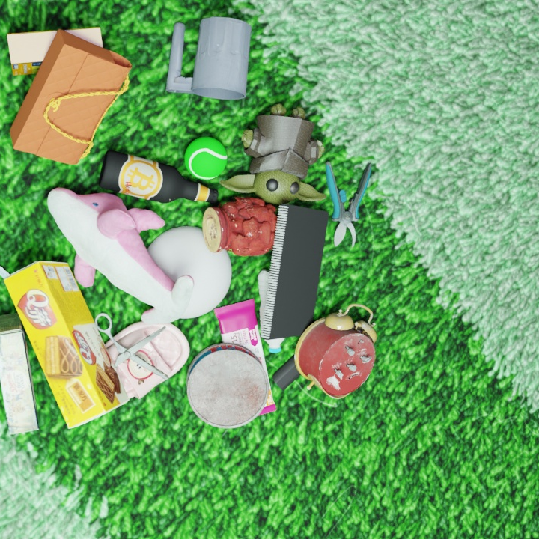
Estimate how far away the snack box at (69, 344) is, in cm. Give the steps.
Edges: (32, 263), (99, 416)
True span ≈ 24.0 cm
Apparent span = sqrt((99 - 32)^2 + (416 - 263)^2) = 167 px
Focal length ≈ 690 px
Distance from the camera = focal length * true span / apparent span = 690 * 24.0 / 167 = 99.2 cm
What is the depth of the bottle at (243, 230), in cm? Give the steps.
Edges: (202, 226), (276, 226)
True span ≈ 11.5 cm
Apparent span = 276 - 202 = 74 px
Distance from the camera = focal length * true span / apparent span = 690 * 11.5 / 74 = 107.2 cm
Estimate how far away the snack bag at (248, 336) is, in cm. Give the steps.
Edges: (234, 303), (263, 414)
True span ≈ 19.0 cm
Apparent span = sqrt((263 - 234)^2 + (414 - 303)^2) = 115 px
Distance from the camera = focal length * true span / apparent span = 690 * 19.0 / 115 = 114.0 cm
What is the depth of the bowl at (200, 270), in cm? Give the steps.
Edges: (175, 227), (211, 311)
True span ≈ 14.3 cm
Apparent span = sqrt((211 - 175)^2 + (311 - 227)^2) = 91 px
Distance from the camera = focal length * true span / apparent span = 690 * 14.3 / 91 = 108.4 cm
